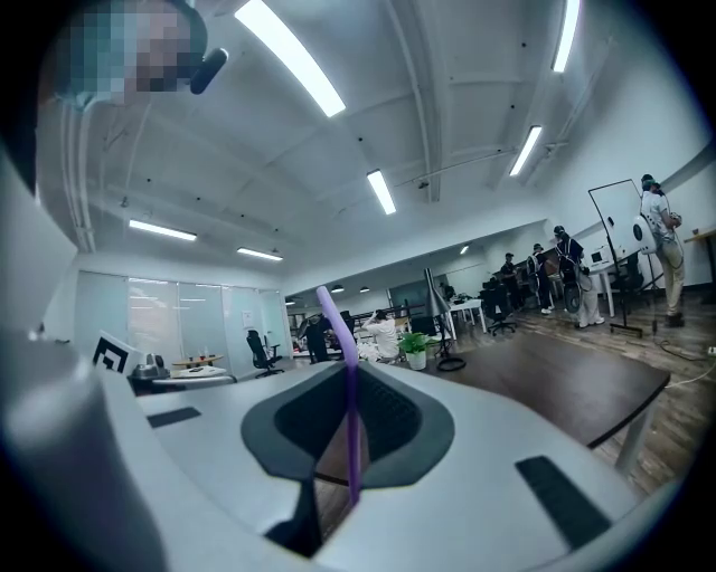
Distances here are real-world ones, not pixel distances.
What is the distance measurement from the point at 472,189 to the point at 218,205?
593.3 cm

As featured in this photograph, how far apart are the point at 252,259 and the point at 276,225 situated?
154.5 centimetres

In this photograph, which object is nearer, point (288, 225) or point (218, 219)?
point (218, 219)

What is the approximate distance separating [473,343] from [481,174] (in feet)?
12.42

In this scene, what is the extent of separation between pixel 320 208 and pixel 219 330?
3832 millimetres

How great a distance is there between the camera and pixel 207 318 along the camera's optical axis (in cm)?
310.4

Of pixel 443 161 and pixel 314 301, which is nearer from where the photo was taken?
pixel 443 161

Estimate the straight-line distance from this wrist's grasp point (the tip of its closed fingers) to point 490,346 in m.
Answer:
1.08

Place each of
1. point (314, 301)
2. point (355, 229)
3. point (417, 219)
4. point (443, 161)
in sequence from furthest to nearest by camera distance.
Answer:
point (314, 301) > point (355, 229) > point (417, 219) > point (443, 161)

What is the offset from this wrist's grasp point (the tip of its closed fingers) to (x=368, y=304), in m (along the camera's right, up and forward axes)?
(0.390, -0.732, 5.988)

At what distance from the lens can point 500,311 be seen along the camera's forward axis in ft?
8.76

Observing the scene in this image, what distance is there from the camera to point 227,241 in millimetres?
3984

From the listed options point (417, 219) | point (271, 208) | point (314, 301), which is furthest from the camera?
point (314, 301)

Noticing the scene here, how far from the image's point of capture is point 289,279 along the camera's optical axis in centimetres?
556.0

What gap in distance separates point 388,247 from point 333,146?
267.9 cm

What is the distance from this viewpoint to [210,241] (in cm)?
357.4

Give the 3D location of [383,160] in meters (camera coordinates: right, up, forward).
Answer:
(0.465, 2.278, 2.718)

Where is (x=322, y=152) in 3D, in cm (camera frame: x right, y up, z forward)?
(-58.6, 216.9, 236.9)

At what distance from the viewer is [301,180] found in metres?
2.88

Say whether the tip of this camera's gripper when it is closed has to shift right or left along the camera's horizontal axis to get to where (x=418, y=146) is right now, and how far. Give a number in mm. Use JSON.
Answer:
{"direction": "right", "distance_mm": 1088}

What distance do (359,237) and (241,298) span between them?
12.164ft

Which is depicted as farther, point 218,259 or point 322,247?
point 322,247

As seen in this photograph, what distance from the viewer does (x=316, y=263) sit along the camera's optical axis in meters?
5.16

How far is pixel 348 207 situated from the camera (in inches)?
154.98

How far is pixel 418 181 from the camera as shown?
130.80 inches

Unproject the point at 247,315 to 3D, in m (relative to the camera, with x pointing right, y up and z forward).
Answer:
(-3.027, -0.901, 4.127)

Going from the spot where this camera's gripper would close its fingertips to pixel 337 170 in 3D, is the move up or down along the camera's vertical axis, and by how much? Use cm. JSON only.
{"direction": "up", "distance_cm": 216.8}
